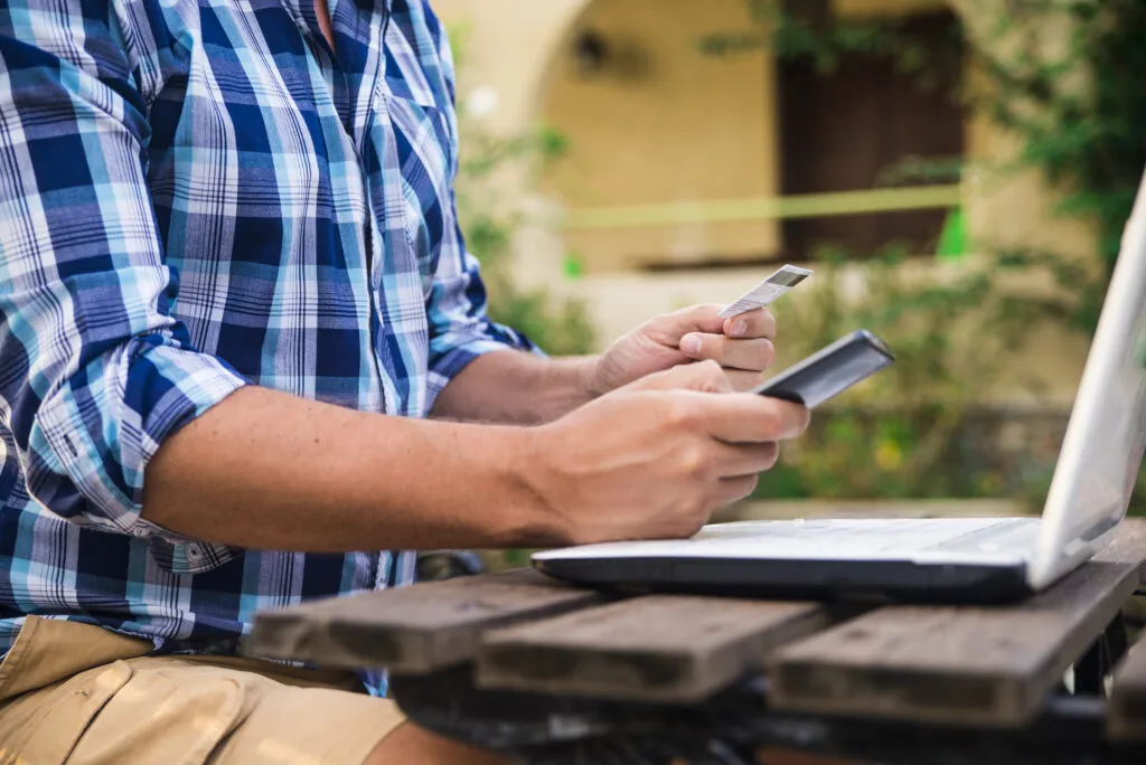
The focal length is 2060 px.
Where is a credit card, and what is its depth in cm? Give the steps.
Location: (767, 290)
Edge pixels: (721, 318), (806, 268)
Size in the image = √((806 - 721)² + (318 - 268)²) = 99 px
Physical size ≈ 5.4 cm
Distance = focal length · physical size / size in the image = 2060 · 5.4 / 99 = 112.4 cm
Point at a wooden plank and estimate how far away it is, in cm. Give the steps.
Location: (645, 648)
Edge pixels: (479, 664), (826, 620)
Size in the image = √((826 - 479)² + (664 - 620)²) = 350 px
Physical size ≈ 14.1 cm
Distance = focal length · physical size / size in the image = 2060 · 14.1 / 350 = 83.0 cm
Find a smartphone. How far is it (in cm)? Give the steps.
Location: (829, 370)
Edge pixels: (753, 392), (888, 347)
Size in the image = √((888 - 753)² + (392 - 347)²) = 142 px
Physical size ≈ 6.9 cm
Distance = focal length · physical size / size in the image = 2060 · 6.9 / 142 = 100.1 cm
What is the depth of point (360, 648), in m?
0.862
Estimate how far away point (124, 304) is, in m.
1.043
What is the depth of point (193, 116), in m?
1.148
